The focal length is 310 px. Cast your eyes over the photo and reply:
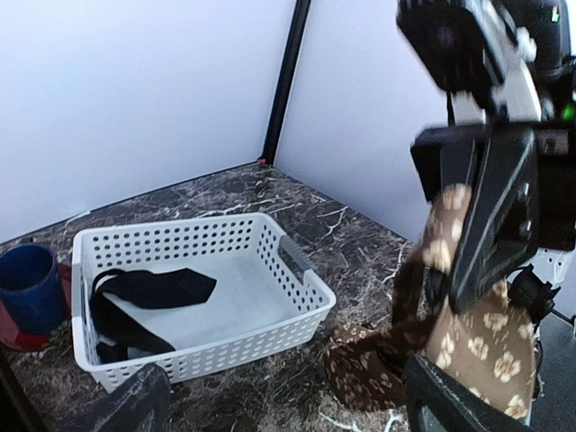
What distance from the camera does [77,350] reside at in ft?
0.730

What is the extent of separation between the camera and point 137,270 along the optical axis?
0.422m

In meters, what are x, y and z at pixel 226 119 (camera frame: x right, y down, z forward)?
(-0.137, -0.249, 0.751)

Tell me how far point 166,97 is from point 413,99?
1.831 feet

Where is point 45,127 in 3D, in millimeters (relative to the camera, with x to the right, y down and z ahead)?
(-397, -152, 402)

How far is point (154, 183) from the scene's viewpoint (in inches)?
26.08

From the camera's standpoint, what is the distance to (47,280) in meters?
0.266

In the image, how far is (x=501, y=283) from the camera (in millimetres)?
109

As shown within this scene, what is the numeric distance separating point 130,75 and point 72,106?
0.124 m

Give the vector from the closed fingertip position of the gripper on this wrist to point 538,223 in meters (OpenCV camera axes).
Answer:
(0.126, -0.051, 0.024)

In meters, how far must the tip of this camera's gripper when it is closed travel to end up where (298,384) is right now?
0.285

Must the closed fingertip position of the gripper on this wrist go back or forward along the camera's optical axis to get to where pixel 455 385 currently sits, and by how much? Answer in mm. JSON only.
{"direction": "back", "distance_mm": 24}

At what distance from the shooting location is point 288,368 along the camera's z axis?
1.162 feet

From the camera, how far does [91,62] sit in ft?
1.358

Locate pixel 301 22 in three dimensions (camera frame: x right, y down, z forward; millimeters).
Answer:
(57, -537, 737)

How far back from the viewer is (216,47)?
2.001 ft

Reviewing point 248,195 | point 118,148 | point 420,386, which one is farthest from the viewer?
point 248,195

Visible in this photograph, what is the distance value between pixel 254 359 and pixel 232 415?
0.078m

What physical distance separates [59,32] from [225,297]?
498mm

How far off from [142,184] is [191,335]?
1.317 feet

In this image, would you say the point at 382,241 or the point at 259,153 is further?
the point at 259,153

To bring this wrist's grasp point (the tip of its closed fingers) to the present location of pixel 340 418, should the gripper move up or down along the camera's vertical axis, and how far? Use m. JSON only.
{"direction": "down", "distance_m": 0.180}

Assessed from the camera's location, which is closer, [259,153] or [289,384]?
[289,384]

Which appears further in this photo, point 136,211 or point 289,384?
point 136,211

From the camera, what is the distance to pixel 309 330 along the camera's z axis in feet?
1.207

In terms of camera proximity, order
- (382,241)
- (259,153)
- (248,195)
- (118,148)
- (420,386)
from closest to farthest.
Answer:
(420,386) < (118,148) < (382,241) < (248,195) < (259,153)

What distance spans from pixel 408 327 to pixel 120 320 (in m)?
0.352
